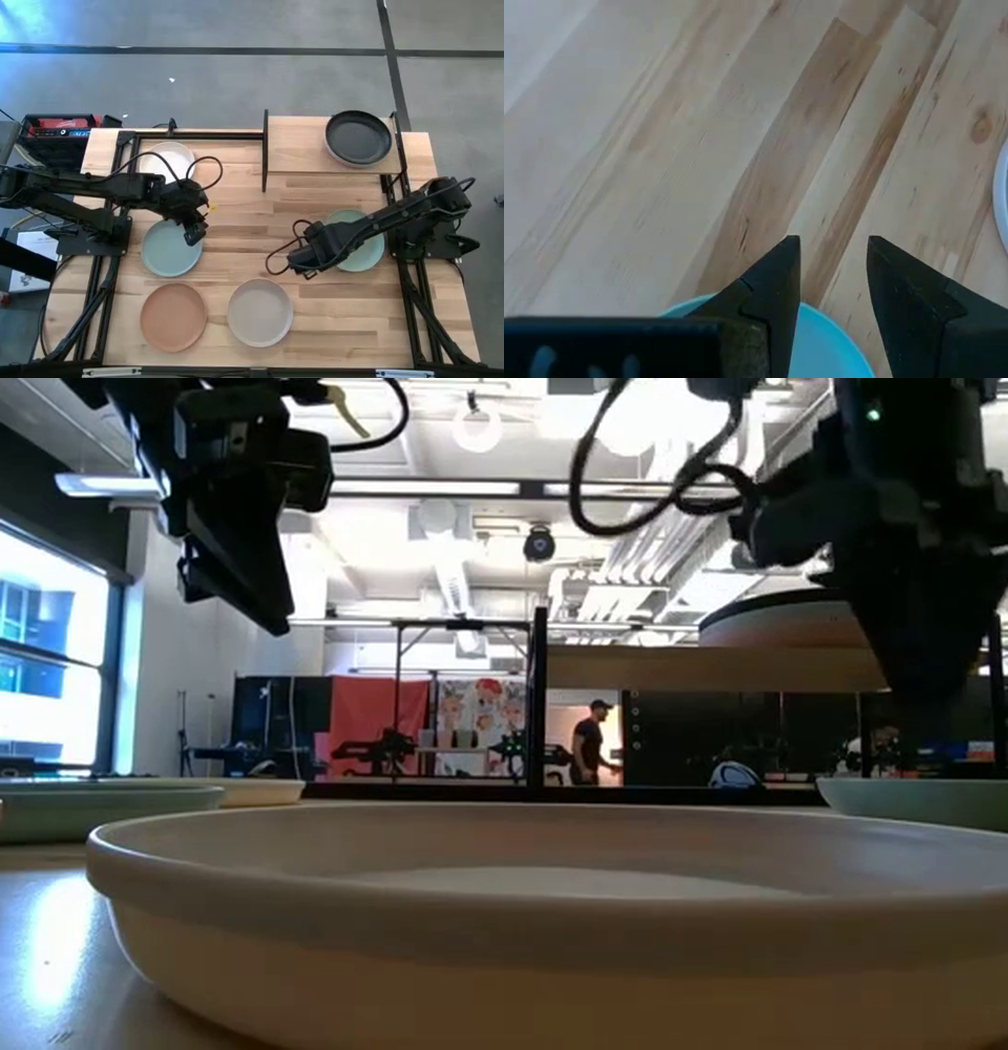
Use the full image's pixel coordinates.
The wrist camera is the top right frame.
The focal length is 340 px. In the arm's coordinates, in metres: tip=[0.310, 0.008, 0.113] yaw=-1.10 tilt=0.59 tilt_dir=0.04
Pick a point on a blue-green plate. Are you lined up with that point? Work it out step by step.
Blue-green plate: pixel (836, 353)
Where the gripper would land: (773, 253)
Gap right in the picture ~ 0.041 m
Gap up in the picture ~ -0.065 m
Picture right, in the arm's axes = (cos(yaw), sin(yaw)) = (cos(-1.10), sin(-1.10)) = (0.454, -0.891)
Picture up, in the arm's axes = (-sin(yaw), cos(yaw)) = (0.891, 0.454)
Move = gap right * picture right + gap up * picture up = 0.041 * (0.454, -0.891) + (-0.065) * (0.891, 0.454) = (-0.039, -0.066) m
New position = tip + move = (0.310, 0.008) + (-0.039, -0.066) = (0.271, -0.058) m
Distance to move = sqrt((-0.039)**2 + (-0.066)**2) = 0.077 m
Lined up (within 0.02 m)? 0.077 >= 0.02, so no
